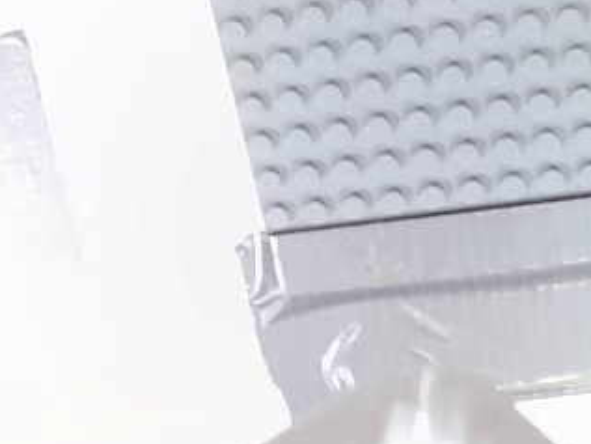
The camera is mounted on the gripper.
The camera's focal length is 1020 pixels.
Operator: depth of the spot at pixel (x=590, y=312)
Reply in plain English.
Robot: Maybe 0.214 m.
Operator: depth of the spot at pixel (x=539, y=403)
Reply in plain English.
Robot: Maybe 0.226 m.
Operator: depth of the spot at pixel (x=60, y=152)
Reply in plain English.
Robot: Maybe 0.225 m.
Operator: depth of the spot at pixel (x=338, y=172)
Reply in plain English.
Robot: Maybe 0.212 m.
Operator: depth of the spot at pixel (x=178, y=303)
Reply in plain English.
Robot: Maybe 0.234 m.
